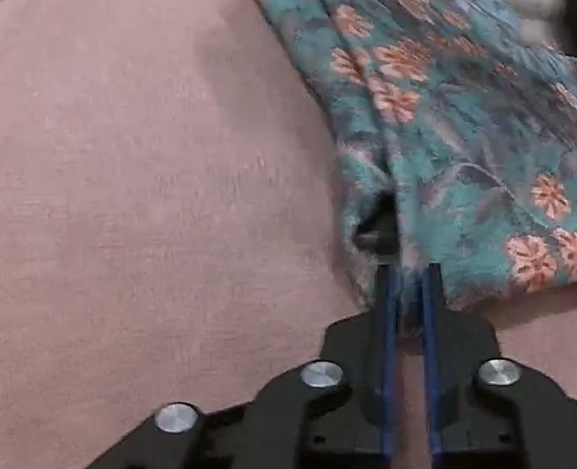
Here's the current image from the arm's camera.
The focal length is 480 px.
camera range to the pink bedspread seen at x=66, y=213 (centimeters): 11.4
farther item, the teal floral garment seen at x=481, y=135 vs the spot at pixel x=404, y=264: teal floral garment seen at x=481, y=135
viewer distance to the spot at pixel x=524, y=116 (centimeters): 17.5
camera range to the spot at pixel x=328, y=382 (centimeters): 8.1
